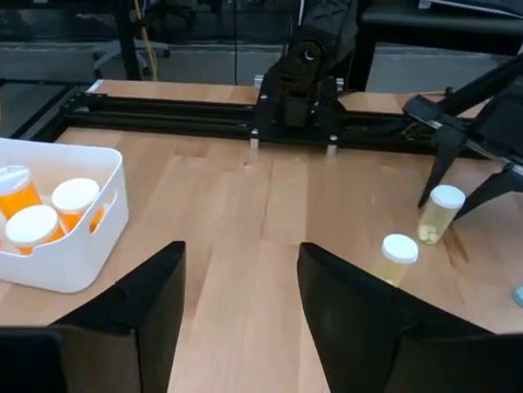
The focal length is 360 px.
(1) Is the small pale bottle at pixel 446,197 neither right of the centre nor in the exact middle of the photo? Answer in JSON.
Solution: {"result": "no"}
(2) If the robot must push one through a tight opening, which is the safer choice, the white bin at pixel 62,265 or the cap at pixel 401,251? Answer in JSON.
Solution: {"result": "the cap"}
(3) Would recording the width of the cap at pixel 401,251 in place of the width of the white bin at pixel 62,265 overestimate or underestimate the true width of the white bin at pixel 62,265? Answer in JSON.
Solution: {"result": "underestimate"}
